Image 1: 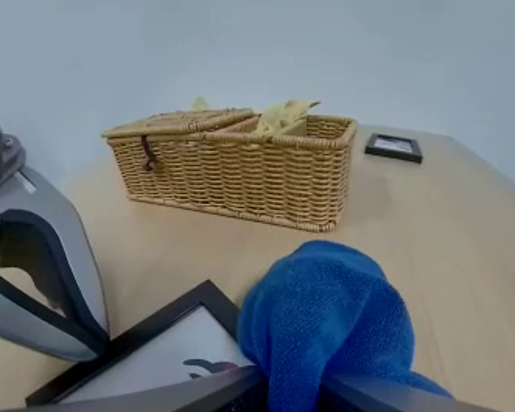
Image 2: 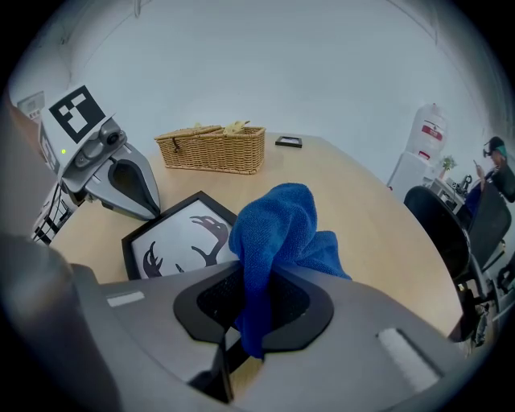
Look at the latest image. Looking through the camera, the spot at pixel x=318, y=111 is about 63 centimetres away.
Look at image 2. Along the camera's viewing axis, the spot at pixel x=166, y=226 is 15 centimetres out.
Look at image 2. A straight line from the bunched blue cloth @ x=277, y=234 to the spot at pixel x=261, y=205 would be 3 centimetres long.
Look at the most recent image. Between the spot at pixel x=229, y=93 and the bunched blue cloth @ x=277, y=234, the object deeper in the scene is the spot at pixel x=229, y=93.
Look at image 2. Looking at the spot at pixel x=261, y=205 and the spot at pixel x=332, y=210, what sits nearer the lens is the spot at pixel x=261, y=205.
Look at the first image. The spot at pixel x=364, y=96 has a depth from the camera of 69 centimetres.
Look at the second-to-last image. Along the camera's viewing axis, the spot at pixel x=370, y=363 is 8 centimetres out.
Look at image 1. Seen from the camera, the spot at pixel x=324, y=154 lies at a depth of 19 centimetres.
